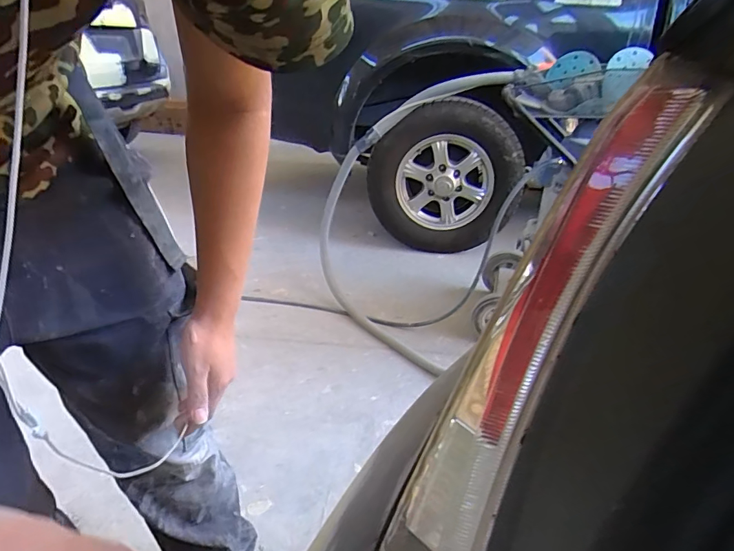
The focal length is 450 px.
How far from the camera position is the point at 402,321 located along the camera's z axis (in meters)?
1.602

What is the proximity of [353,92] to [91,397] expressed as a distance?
1.656m

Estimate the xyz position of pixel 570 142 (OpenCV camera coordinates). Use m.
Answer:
(0.584, -0.381, 1.298)

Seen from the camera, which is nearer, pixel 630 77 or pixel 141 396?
pixel 141 396

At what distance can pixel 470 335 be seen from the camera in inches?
56.26

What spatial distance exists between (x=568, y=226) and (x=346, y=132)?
6.052 ft

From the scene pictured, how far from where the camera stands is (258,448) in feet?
3.785

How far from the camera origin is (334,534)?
253mm

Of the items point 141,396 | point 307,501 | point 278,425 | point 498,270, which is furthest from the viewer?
point 498,270

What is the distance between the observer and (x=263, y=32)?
0.300m

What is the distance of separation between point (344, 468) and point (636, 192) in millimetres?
1012

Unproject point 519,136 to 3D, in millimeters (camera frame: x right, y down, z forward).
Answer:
(589, -536, 1749)

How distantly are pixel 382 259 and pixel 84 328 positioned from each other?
153.0cm

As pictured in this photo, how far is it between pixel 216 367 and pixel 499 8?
6.253ft

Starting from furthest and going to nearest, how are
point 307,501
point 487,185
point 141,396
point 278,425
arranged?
point 487,185 → point 278,425 → point 307,501 → point 141,396

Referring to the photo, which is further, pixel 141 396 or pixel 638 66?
pixel 638 66

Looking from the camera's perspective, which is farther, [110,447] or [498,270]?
[498,270]

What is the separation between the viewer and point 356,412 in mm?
1218

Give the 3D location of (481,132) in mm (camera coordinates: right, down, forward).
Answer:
(454, -570, 1800)

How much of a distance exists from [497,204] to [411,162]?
15.33 inches

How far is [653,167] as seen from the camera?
0.148 m

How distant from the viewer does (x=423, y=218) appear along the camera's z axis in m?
1.963

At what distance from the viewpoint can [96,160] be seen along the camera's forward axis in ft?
1.565
